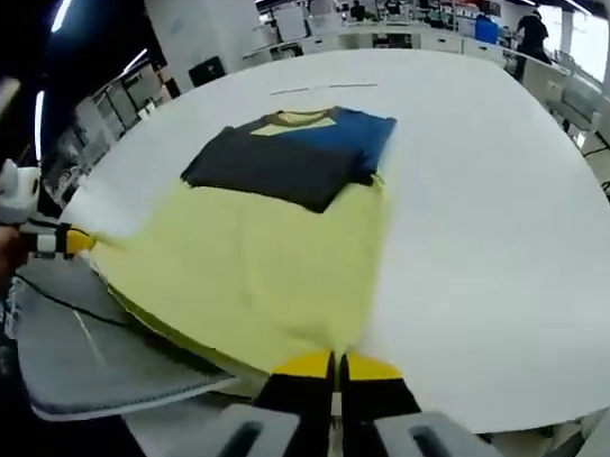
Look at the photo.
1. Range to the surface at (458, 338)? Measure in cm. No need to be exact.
13 centimeters
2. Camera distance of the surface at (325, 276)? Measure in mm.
178 millimeters
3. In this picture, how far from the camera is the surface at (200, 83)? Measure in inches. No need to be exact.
88 inches
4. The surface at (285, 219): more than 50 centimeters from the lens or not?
no
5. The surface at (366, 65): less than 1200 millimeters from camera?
yes
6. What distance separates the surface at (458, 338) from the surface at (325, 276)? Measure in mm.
112 millimeters
